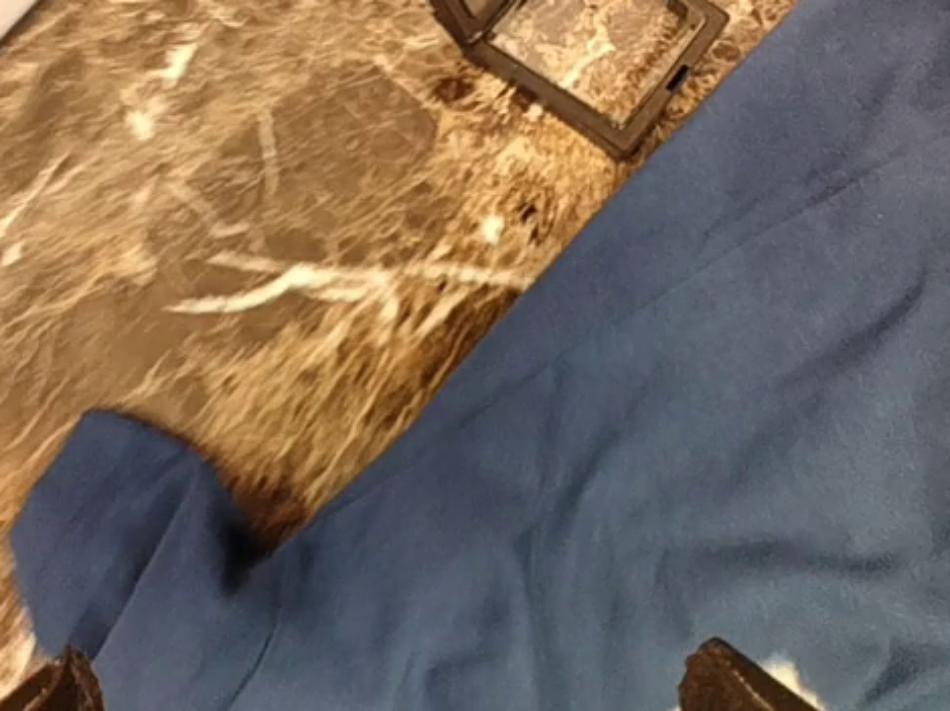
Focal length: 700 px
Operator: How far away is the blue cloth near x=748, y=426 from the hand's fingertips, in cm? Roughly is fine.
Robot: 15
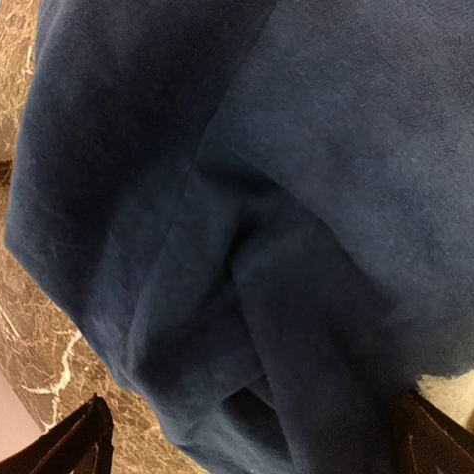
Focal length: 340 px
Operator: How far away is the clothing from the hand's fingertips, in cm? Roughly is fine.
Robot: 6
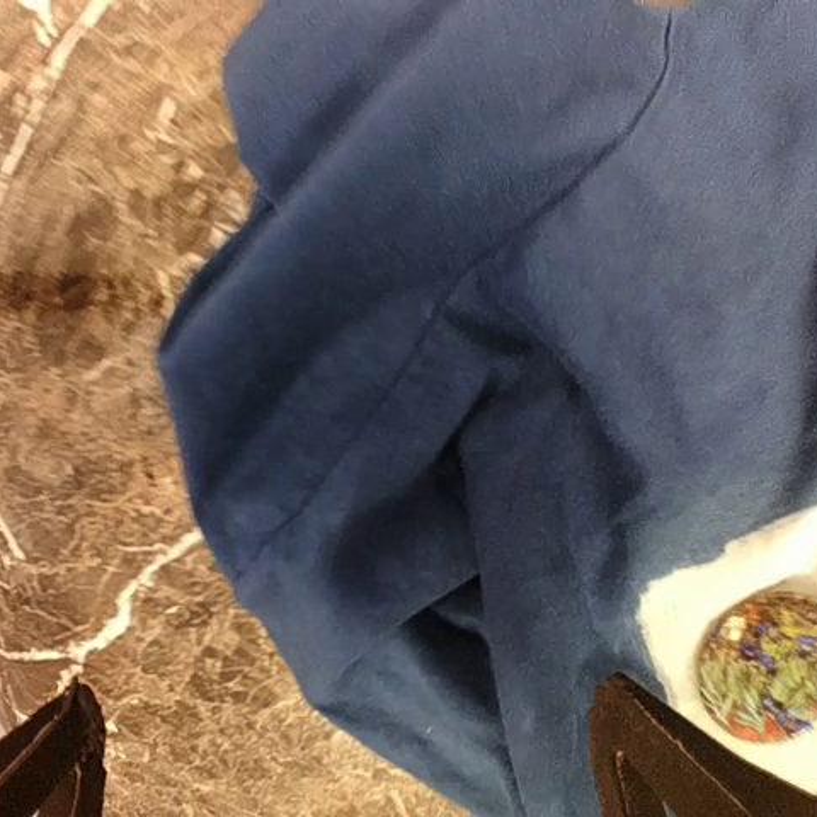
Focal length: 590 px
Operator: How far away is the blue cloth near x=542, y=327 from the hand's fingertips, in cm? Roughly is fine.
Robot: 9
